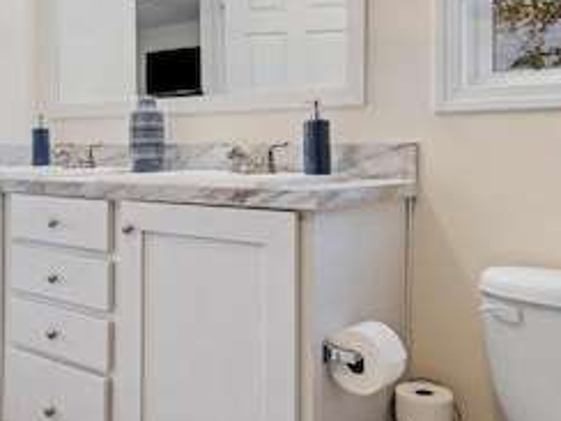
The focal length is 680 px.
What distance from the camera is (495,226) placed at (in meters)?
1.68

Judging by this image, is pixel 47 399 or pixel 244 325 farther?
pixel 47 399

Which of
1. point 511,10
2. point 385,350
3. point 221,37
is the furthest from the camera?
point 221,37

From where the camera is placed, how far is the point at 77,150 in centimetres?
233

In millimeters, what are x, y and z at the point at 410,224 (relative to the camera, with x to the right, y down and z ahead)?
(298, 26, 1773)

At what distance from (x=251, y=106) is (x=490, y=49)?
2.09 feet

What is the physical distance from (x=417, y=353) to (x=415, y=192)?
392 mm

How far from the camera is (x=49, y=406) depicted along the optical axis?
5.67ft

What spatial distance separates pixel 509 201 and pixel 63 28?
63.6 inches

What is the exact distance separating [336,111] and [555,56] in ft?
1.66

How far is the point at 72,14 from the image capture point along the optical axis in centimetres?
236

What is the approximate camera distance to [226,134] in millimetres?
2057

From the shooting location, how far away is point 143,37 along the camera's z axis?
7.22 ft

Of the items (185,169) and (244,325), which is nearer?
(244,325)

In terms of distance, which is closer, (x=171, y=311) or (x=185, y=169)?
(x=171, y=311)

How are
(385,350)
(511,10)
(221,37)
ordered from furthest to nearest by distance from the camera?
(221,37) > (511,10) > (385,350)

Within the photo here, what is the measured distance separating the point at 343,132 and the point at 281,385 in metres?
0.73

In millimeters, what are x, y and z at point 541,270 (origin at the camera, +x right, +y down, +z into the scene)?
(510, 112, 1546)

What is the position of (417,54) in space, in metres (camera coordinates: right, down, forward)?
(0.32, -0.39, 1.74)

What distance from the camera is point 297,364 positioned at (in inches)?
53.7

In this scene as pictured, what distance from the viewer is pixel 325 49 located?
1861 millimetres

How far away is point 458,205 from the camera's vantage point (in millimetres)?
1719

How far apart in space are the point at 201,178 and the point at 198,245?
13.3 inches
